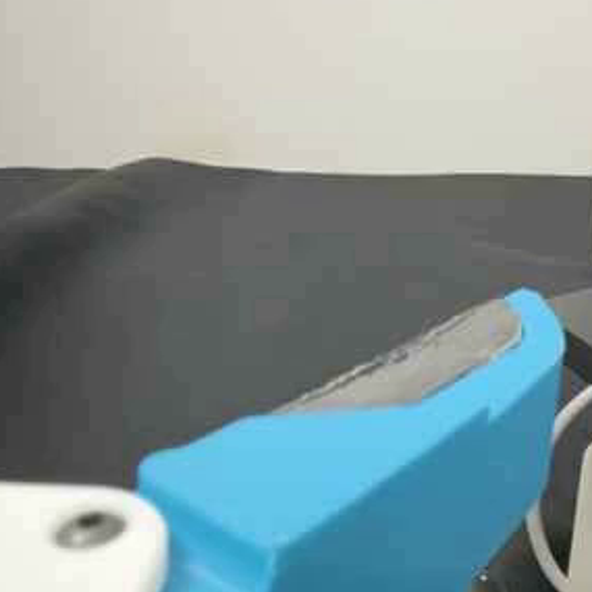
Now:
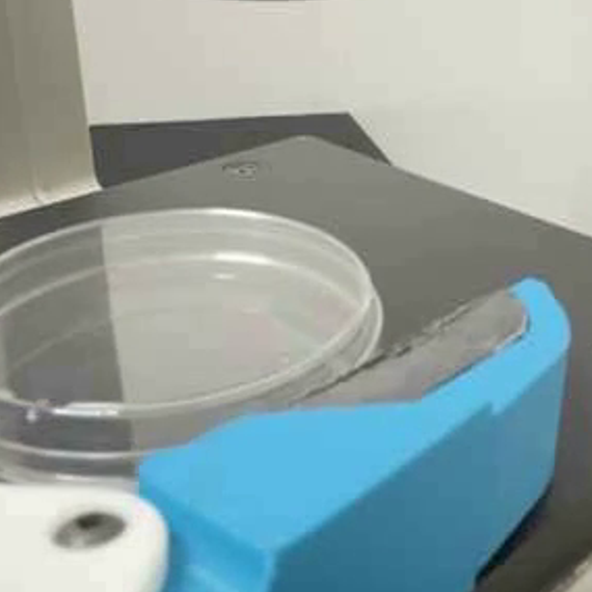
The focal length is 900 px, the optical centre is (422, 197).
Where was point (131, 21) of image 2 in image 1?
[562, 86]
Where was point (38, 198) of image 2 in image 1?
out of view
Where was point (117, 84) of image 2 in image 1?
[540, 141]
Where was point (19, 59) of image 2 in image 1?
out of view
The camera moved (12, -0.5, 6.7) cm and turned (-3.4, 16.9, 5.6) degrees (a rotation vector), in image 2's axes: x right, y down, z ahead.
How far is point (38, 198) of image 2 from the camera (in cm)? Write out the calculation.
Same point in image 1: out of view, so can't triangulate
Estimated depth ≈ 30.6 cm
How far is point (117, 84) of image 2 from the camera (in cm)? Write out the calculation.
Same point in image 1: (540, 141)
Lens distortion: small
Corrected for the turn = (540, 141) rotated by (3.4, -16.9, -5.6) degrees = (264, 88)
Parallax in x = 264 - 117 = 147 px
Pixels from centre = 264 - 422 = -158 px
Depth = (focal length × move right - pixels from centre × move ahead) / parallax = (900 × 12 - (-158) × 6.7) / 147 = (10800 - (-1058.6)) / 147 = 11858.6 / 147 = 80.7 cm
